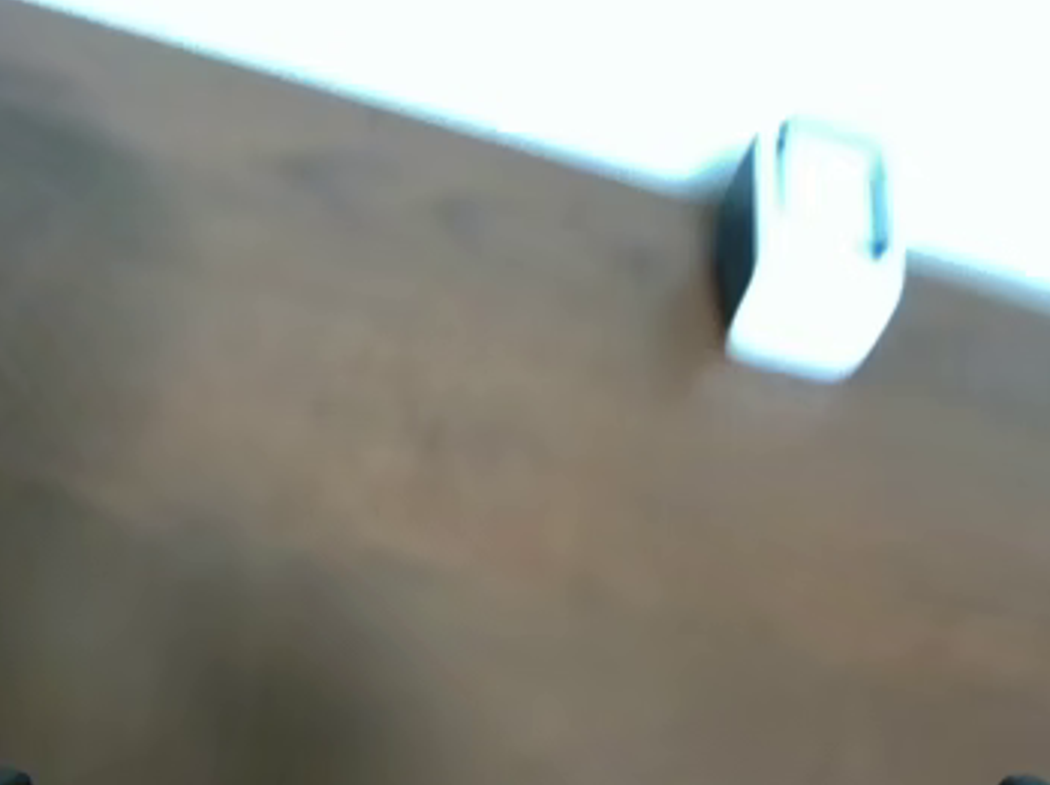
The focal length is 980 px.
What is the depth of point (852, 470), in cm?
51.9
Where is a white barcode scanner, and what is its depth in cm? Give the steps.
Position in the image: (807, 239)
Endpoints: (809, 121), (809, 377)
Size in pixels = 377 - 121 = 256 px
True size ~ 14.4 cm
Depth = focal length * true size / size in pixels = 980 * 14.4 / 256 = 55.1 cm
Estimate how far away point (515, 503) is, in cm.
43.4
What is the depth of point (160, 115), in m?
0.532
